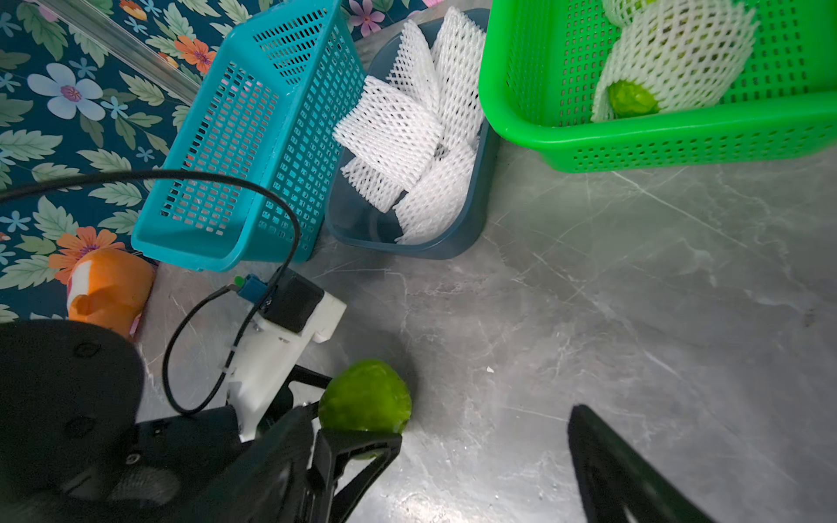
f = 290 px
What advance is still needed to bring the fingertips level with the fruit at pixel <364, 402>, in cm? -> I'd say 8.7 centimeters.
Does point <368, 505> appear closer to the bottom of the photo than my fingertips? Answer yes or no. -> Yes.
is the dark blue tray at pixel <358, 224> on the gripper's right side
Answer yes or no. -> no
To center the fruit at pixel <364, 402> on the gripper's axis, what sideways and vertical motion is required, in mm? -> To center the fruit at pixel <364, 402> on the tool axis, the gripper moves 52 millimeters left and 101 millimeters down.
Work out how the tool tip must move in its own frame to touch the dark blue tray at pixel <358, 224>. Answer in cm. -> Shift 8.6 centimeters left, 3.2 centimeters down and 25.1 centimeters forward.
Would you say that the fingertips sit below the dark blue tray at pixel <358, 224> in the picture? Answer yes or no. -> Yes.
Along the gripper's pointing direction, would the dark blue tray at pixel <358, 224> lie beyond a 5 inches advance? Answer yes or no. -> yes
